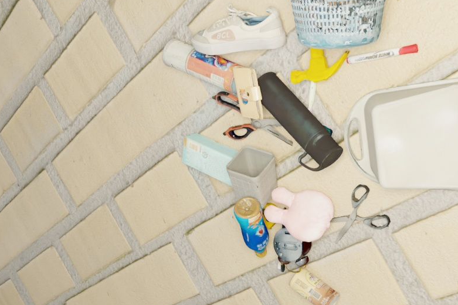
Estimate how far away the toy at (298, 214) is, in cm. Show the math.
Opposite edges: (264, 214), (334, 214)
Physical size across the line of sight ≈ 16.1 cm
Size in the image = 334 − 264 = 70 px
Focal length ≈ 540 px
Distance from the camera = focal length × physical size ÷ size in the image = 540 × 16.1 ÷ 70 = 124.2 cm
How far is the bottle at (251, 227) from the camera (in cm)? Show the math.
Opposite edges: (242, 198), (263, 257)
Physical size across the line of sight ≈ 15.1 cm
Size in the image = √((263 − 242)² + (257 − 198)²) = 63 px
Distance from the camera = focal length × physical size ÷ size in the image = 540 × 15.1 ÷ 63 = 129.4 cm
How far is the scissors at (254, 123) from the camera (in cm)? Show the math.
Opposite edges: (212, 97), (292, 143)
Physical size across the line of sight ≈ 21.7 cm
Size in the image = √((292 − 212)² + (143 − 97)²) = 92 px
Distance from the camera = focal length × physical size ÷ size in the image = 540 × 21.7 ÷ 92 = 127.4 cm
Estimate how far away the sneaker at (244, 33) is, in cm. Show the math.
Opposite edges: (191, 38), (283, 28)
Physical size across the line of sight ≈ 20.5 cm
Size in the image = √((283 − 191)² + (38 − 28)²) = 93 px
Distance from the camera = focal length × physical size ÷ size in the image = 540 × 20.5 ÷ 93 = 119.0 cm
